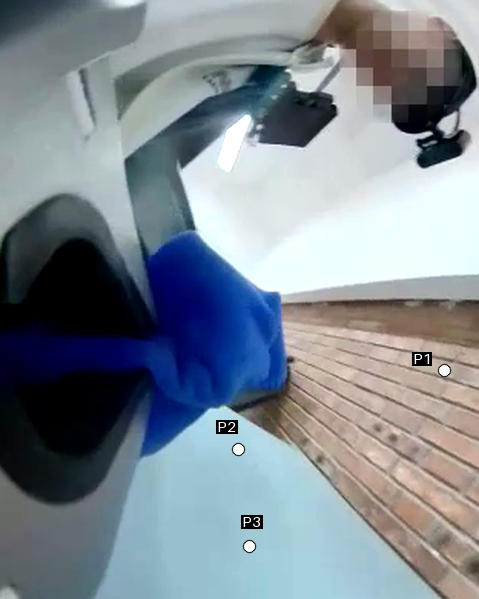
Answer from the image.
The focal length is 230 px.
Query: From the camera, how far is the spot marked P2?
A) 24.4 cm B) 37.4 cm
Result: B
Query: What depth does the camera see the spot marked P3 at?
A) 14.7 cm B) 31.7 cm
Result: A
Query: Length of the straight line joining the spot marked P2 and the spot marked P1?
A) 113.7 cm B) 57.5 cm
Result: B
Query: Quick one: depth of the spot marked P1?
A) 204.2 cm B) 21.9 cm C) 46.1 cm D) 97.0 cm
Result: C
